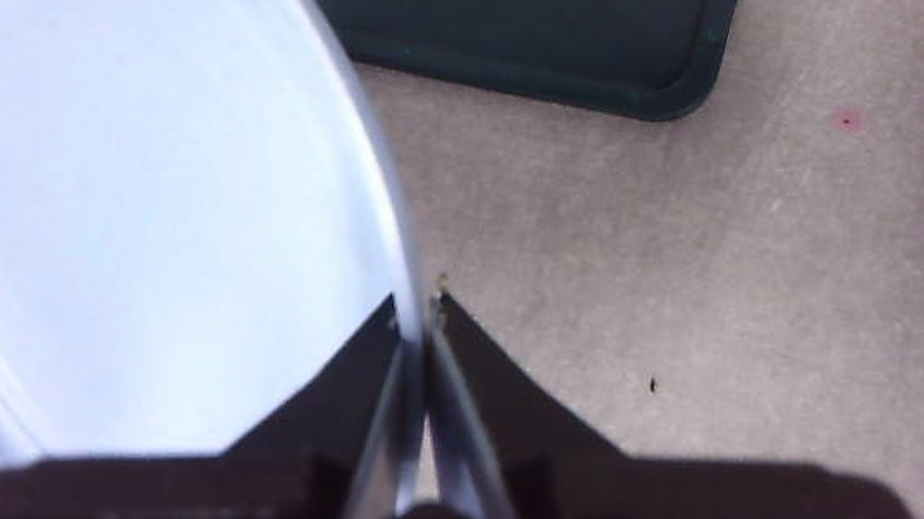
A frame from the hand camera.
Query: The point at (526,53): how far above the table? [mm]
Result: 0 mm
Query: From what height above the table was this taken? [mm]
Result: 333 mm
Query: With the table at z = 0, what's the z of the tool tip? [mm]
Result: 211 mm
